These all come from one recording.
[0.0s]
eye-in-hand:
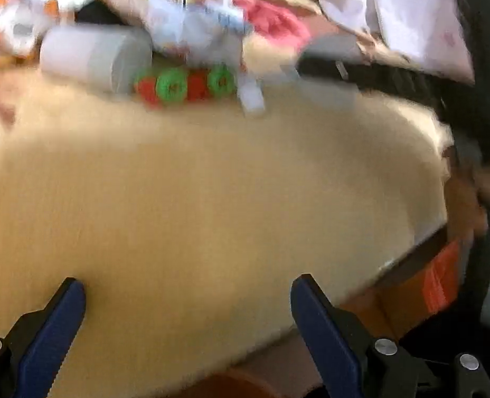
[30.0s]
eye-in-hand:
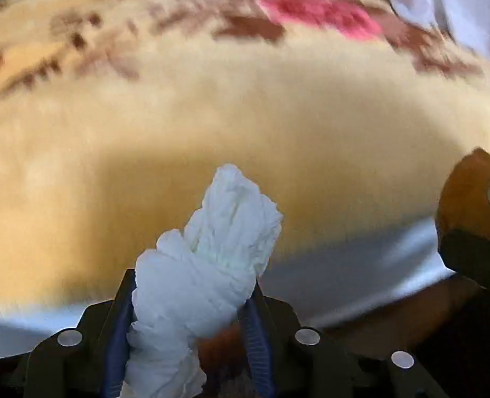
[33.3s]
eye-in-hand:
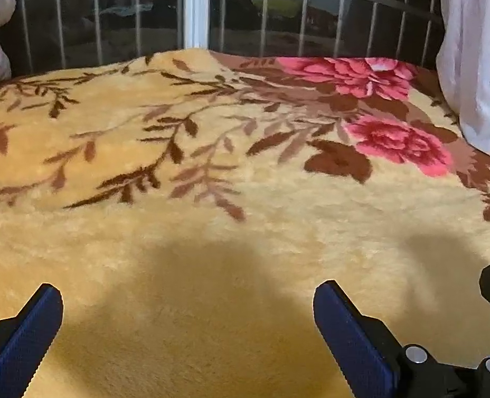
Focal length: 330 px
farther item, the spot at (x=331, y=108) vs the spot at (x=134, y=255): spot at (x=331, y=108)
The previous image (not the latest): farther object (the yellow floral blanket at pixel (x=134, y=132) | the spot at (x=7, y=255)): yellow floral blanket at pixel (x=134, y=132)
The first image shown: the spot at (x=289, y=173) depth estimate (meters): 0.180
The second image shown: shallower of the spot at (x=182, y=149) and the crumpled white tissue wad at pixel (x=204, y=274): crumpled white tissue wad at pixel (x=204, y=274)
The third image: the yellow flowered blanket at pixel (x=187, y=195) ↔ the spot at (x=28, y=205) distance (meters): 0.155
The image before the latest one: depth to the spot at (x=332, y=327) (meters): 0.616
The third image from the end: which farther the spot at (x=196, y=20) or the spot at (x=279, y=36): spot at (x=279, y=36)
